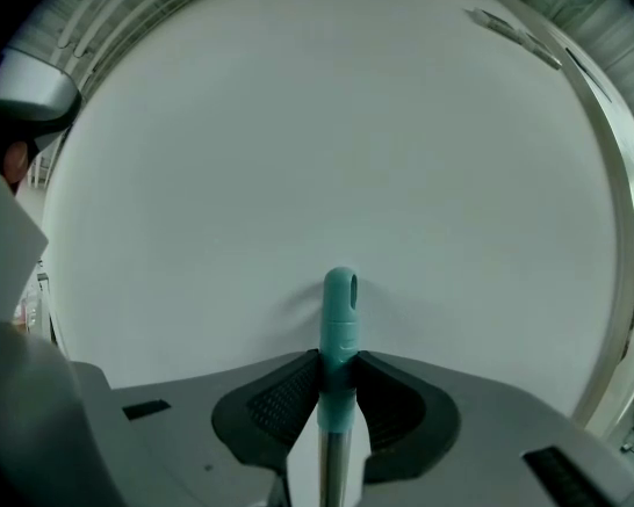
Compare the mop @ x=339, y=303 with the surface at x=341, y=154: which one is closer to the camera? the mop @ x=339, y=303
Compare the surface at x=340, y=391 with the surface at x=367, y=218: which one is closer to the camera? the surface at x=340, y=391
Distance of the surface at x=318, y=144 from camera < 0.24 meters? Return a boolean. true
For this image, determine the depth of the surface at x=483, y=201. 0.103 meters
